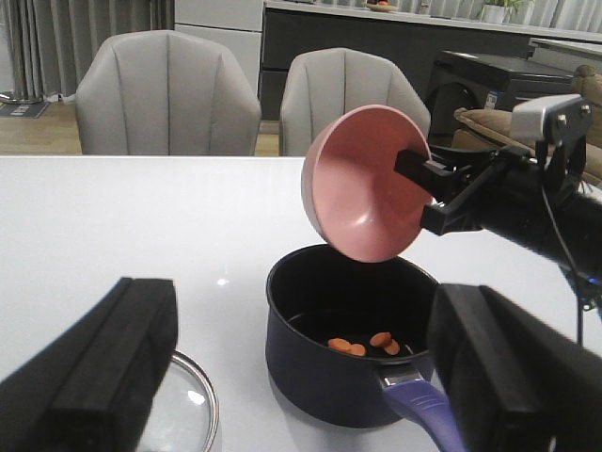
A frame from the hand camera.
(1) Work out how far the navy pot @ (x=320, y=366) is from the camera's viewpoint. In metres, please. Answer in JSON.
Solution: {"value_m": 0.366}
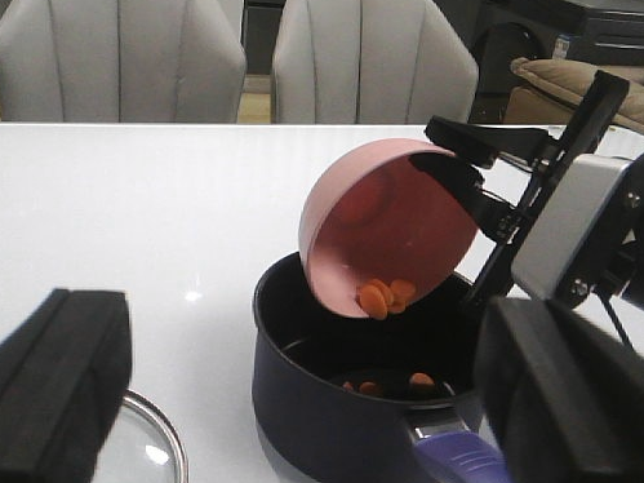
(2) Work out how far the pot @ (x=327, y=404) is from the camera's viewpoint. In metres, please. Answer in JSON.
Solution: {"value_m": 0.373}
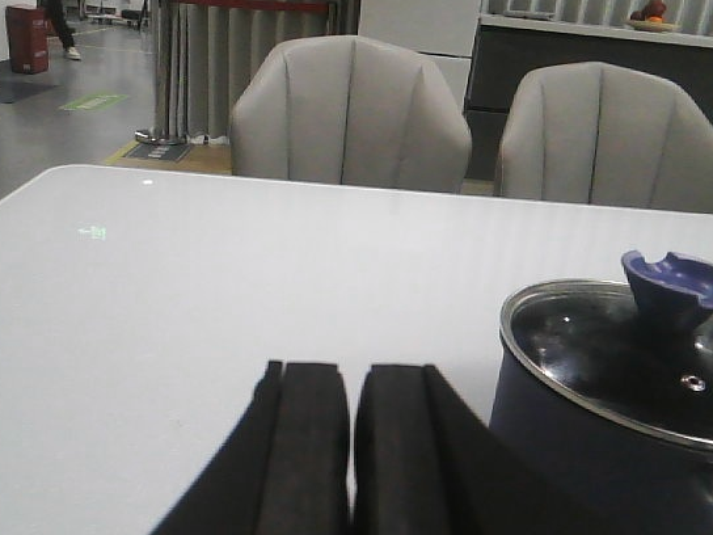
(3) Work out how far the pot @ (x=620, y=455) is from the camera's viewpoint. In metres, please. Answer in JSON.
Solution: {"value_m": 0.300}
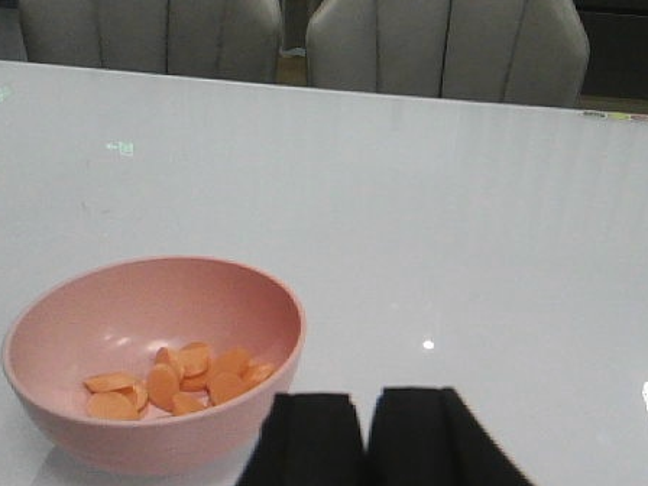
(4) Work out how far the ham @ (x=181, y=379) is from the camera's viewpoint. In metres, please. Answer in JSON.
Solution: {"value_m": 0.370}
